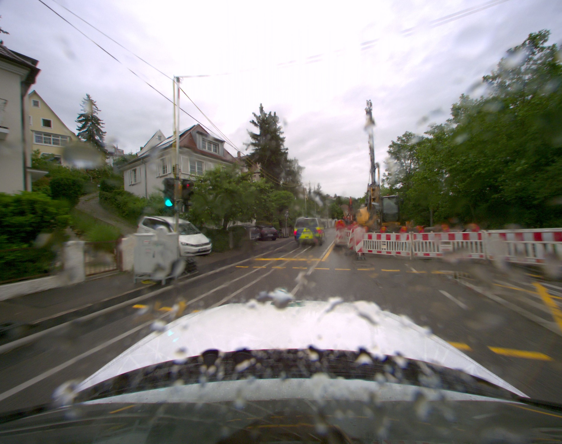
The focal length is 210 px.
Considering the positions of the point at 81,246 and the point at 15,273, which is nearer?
the point at 15,273

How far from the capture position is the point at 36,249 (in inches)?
202

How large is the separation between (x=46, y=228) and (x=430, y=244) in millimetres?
16965

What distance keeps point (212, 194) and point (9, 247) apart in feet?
23.4

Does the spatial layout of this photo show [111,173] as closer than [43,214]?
No

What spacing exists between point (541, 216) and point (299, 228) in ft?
40.9

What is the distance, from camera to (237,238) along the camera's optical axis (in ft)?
44.0

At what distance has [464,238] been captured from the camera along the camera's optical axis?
24.6ft

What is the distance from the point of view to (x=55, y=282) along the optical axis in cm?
514

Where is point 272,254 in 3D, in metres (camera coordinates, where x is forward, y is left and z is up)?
(11.16, 0.67, -1.75)

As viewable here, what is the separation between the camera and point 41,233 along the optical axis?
18.2ft

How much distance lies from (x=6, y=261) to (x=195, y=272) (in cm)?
392

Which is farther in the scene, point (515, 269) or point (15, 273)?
point (515, 269)

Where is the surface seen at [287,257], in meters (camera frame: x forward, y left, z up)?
(9.85, -0.11, -1.67)

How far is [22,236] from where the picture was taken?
196 inches

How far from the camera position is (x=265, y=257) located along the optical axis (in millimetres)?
10106

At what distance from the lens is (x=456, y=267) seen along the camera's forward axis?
6.68 meters

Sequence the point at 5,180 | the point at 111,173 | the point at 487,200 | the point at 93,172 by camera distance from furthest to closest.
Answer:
the point at 111,173
the point at 93,172
the point at 487,200
the point at 5,180

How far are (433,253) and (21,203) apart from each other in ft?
41.0

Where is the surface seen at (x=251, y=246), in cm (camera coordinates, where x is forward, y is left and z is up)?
(1492, 236, -178)

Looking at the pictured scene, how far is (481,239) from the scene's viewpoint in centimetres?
726

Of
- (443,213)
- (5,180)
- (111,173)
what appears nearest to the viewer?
(5,180)

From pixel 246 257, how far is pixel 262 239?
10.4 m
